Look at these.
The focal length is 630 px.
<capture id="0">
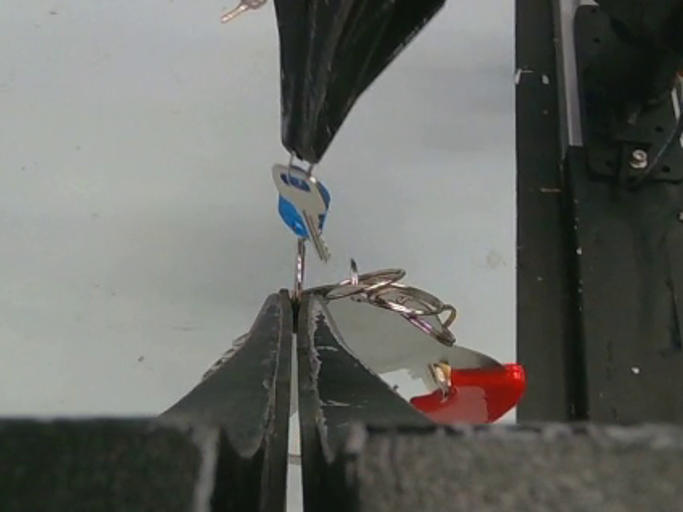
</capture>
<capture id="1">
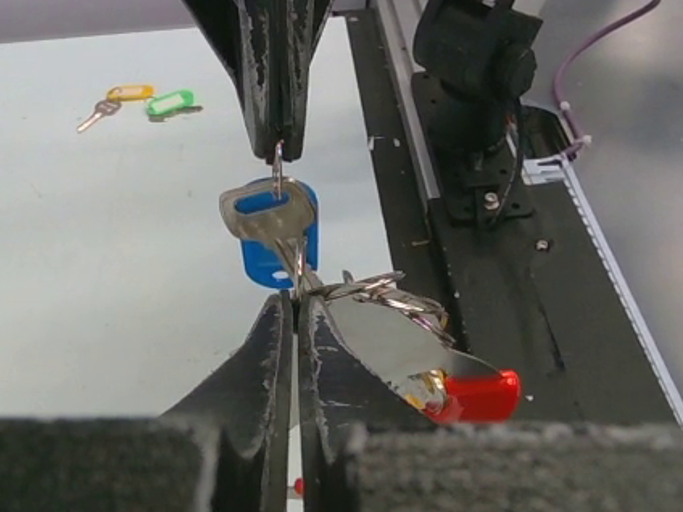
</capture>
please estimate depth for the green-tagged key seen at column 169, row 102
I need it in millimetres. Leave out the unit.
618
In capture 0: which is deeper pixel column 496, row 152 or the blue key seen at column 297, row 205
pixel column 496, row 152
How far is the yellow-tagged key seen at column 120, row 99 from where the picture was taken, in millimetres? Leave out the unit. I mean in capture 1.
627
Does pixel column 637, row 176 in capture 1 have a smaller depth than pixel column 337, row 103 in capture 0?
No
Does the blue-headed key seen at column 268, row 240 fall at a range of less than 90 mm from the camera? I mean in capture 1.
No
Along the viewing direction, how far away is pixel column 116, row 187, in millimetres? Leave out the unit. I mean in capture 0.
501
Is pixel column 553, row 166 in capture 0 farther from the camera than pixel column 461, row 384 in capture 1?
Yes
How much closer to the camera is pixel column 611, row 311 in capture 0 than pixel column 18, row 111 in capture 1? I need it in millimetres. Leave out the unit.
185
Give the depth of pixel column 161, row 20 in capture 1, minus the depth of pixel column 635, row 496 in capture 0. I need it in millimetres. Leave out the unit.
739
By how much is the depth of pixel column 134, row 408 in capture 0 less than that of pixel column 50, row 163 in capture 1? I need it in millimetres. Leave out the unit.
165
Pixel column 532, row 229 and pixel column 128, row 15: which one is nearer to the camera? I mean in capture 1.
pixel column 532, row 229
